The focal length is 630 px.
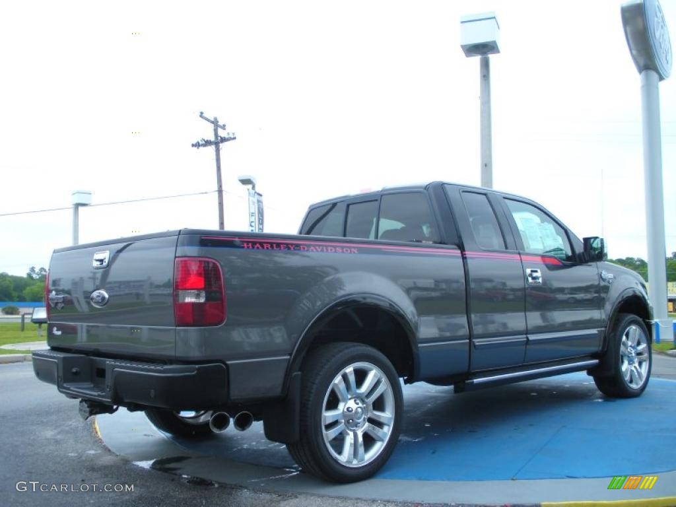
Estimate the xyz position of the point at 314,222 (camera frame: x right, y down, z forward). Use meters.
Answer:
(-0.23, -0.30, 6.15)

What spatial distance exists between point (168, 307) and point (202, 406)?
1.83ft

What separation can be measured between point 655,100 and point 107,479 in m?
15.5

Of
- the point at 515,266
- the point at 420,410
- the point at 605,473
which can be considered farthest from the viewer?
the point at 420,410

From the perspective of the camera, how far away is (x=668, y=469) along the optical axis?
399cm

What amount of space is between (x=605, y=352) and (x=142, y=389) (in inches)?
188

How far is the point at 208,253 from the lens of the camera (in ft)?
10.9

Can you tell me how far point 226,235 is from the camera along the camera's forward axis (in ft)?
11.2

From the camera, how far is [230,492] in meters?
3.81

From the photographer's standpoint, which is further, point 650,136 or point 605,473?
point 650,136

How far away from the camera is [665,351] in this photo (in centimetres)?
1296

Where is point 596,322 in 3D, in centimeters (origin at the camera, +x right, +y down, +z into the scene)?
(250, 67, 607)

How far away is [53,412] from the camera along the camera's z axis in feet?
21.7

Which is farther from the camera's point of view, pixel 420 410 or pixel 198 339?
pixel 420 410

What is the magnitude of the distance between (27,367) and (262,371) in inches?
373

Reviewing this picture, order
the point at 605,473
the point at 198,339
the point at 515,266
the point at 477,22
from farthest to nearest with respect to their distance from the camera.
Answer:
the point at 477,22, the point at 515,266, the point at 605,473, the point at 198,339

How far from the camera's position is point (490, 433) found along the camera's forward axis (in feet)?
16.8

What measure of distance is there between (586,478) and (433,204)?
2270mm

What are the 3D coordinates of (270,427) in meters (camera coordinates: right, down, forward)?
(-0.39, 1.01, 3.65)

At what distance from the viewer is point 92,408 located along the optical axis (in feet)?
13.5

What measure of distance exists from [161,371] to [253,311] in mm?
569

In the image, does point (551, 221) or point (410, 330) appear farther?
point (551, 221)

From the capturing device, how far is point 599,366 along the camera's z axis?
636cm
